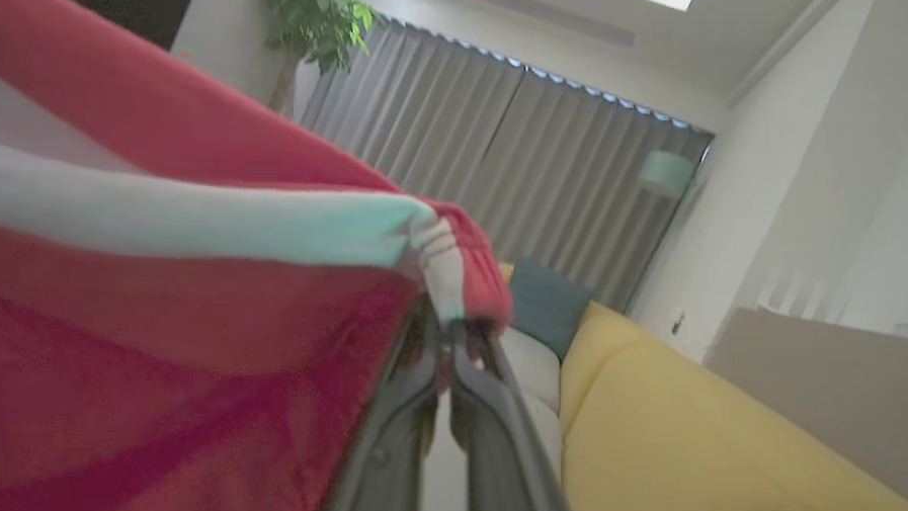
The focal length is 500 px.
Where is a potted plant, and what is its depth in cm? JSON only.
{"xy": [320, 17], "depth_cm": 313.3}
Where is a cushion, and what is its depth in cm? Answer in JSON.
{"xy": [549, 299], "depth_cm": 279.4}
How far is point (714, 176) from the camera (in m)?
2.98
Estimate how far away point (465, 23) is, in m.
3.91
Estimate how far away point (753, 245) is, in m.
1.73
